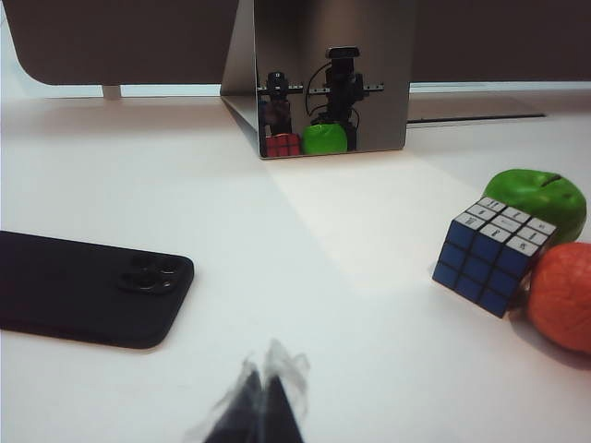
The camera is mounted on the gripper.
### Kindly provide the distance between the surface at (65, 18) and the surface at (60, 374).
45.3 cm

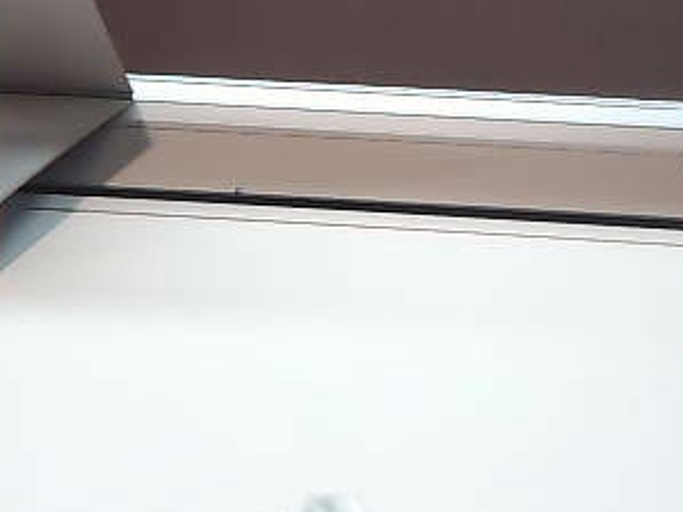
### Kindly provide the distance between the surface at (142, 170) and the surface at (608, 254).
25.5 cm

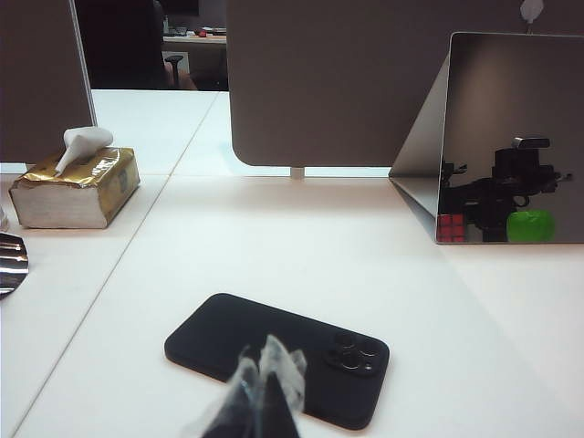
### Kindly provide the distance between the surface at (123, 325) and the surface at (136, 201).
25.6 cm

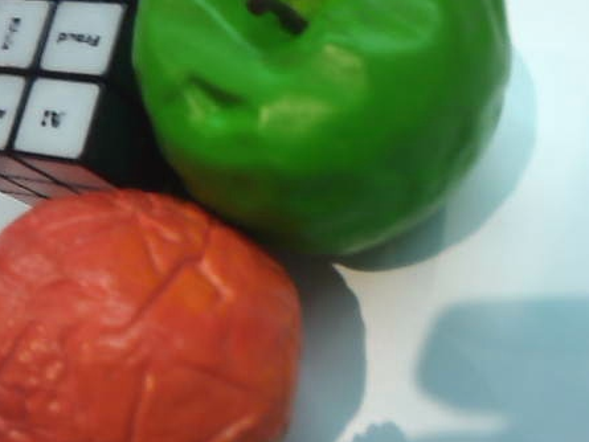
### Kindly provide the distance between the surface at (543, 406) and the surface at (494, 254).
4.0 cm

